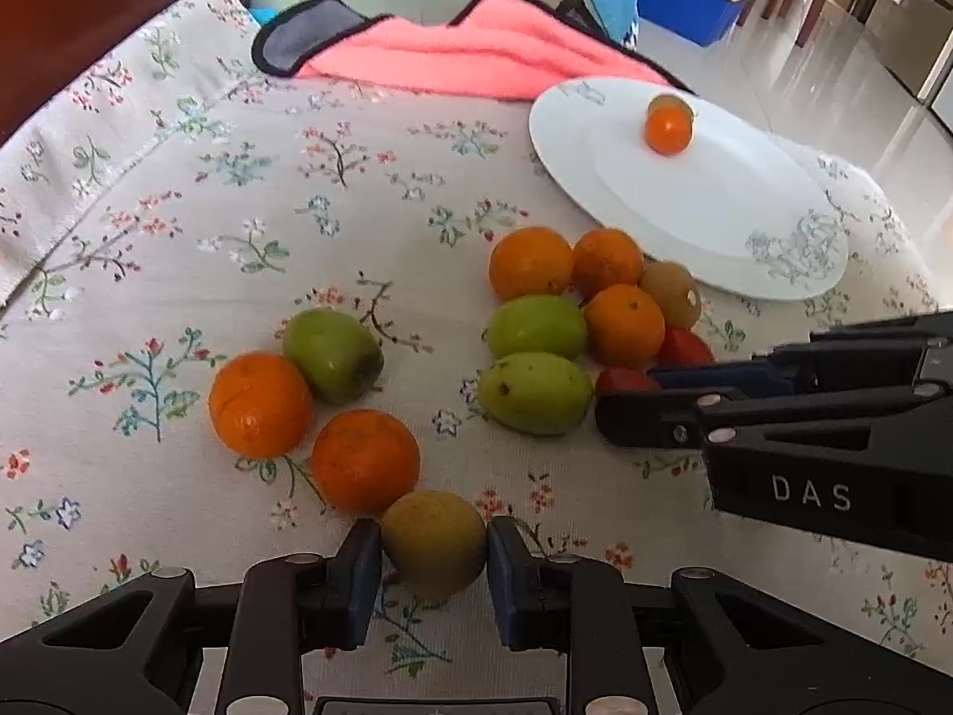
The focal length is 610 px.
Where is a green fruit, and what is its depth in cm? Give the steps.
Pixel: (535, 393)
Edges: (480, 380), (589, 405)
Size in pixels = sqrt((589 - 480)^2 + (405 - 380)^2) = 112 px
Physical size: about 3.7 cm
Depth = focal length * physical size / size in pixels = 610 * 3.7 / 112 = 20.2 cm
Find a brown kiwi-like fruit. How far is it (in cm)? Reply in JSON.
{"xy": [667, 282], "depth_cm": 23.5}
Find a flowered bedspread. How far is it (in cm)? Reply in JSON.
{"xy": [11, 449], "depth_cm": 17.4}
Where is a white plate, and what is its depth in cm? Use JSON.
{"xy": [731, 208], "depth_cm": 31.9}
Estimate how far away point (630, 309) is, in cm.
22.1
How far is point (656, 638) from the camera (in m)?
0.09
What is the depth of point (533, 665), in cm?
16.4
